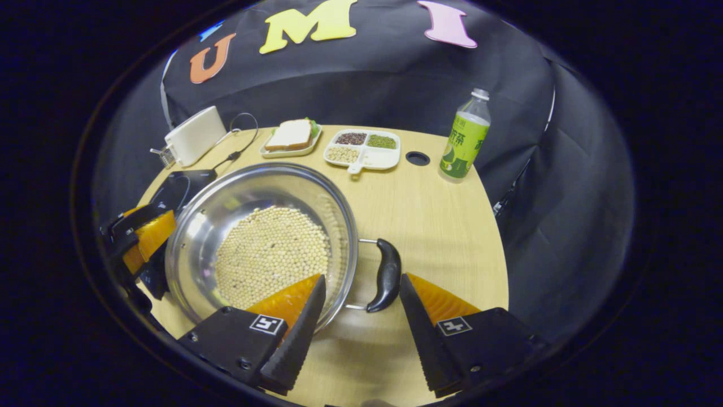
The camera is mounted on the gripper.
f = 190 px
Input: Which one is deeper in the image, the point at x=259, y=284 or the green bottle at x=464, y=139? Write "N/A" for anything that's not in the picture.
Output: green bottle at x=464, y=139
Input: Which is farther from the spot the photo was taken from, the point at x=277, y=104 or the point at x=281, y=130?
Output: point at x=277, y=104
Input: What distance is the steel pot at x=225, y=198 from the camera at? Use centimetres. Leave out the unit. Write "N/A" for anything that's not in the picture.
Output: 23.8
